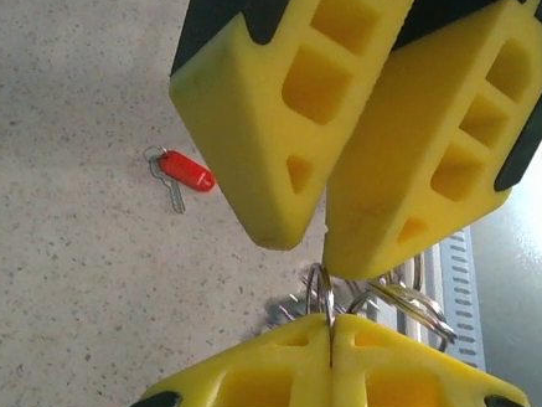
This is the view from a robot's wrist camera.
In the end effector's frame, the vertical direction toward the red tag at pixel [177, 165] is down.
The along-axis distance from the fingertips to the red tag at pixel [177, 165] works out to 27.7 centimeters.
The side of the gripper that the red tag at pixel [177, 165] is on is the left.
